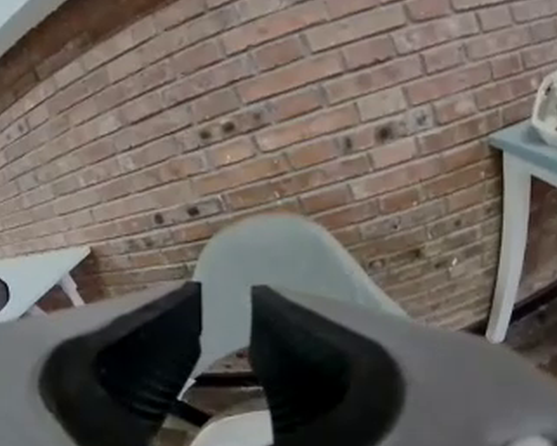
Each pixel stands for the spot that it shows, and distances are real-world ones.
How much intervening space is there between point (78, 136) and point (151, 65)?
1.014 ft

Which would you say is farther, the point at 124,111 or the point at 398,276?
the point at 398,276

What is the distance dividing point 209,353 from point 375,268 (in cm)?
48.0

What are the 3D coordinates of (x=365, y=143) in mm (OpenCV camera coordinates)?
(204, -175, 587)

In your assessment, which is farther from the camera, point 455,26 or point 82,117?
point 82,117

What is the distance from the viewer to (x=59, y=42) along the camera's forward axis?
0.434 m

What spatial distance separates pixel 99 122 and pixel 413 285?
3.297ft

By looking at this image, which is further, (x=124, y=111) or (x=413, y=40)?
(x=124, y=111)

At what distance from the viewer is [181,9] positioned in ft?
1.403

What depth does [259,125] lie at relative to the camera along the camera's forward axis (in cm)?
56.5

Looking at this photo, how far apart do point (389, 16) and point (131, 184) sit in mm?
764

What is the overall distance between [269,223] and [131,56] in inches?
20.10

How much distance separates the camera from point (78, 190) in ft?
2.128

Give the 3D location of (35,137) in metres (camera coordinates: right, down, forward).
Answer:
(-0.743, -0.227, 0.566)

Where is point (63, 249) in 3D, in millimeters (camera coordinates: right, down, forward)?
(-750, 133, 761)

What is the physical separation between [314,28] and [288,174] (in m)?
0.335

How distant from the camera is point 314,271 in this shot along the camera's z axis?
1.663 ft

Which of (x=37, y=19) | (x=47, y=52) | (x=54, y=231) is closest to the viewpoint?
(x=37, y=19)

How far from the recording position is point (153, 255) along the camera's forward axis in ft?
2.450

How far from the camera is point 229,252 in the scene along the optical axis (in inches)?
20.66

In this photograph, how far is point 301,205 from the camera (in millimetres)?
660

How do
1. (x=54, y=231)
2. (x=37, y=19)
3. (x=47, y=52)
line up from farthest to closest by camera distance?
(x=54, y=231) → (x=47, y=52) → (x=37, y=19)

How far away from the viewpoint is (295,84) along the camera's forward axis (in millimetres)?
522
